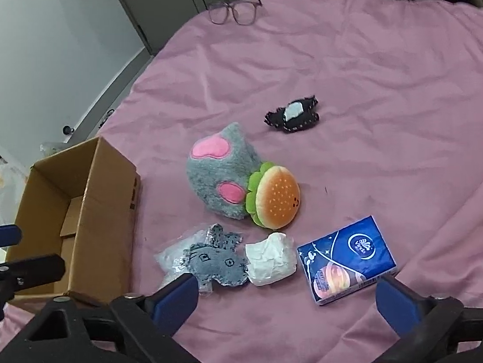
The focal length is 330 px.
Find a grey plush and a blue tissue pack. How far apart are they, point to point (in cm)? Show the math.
Grey plush: pixel (205, 174), depth ≈ 30.3 cm
Blue tissue pack: pixel (349, 259), depth ≈ 25.8 cm
Offset in the image plane ≈ 14.6 cm
Depth offset = 30.3 - 25.8 = 4.5 cm
Straight-line distance = sqrt(offset in the image plane^2 + depth offset^2) = sqrt(14.6^2 + 4.5^2) = 15.3 cm
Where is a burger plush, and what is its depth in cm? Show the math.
Pixel: (273, 189)
Edge pixels: (267, 228), (278, 166)
Size in pixels = sqrt((278 - 267)^2 + (228 - 166)^2) = 63 px
True size ≈ 5.9 cm
Distance = focal length * true size / size in pixels = 330 * 5.9 / 63 = 30.9 cm
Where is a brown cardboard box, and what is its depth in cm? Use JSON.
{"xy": [64, 201], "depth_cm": 42.1}
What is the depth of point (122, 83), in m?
1.46
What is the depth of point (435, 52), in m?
0.40
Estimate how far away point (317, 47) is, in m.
0.47
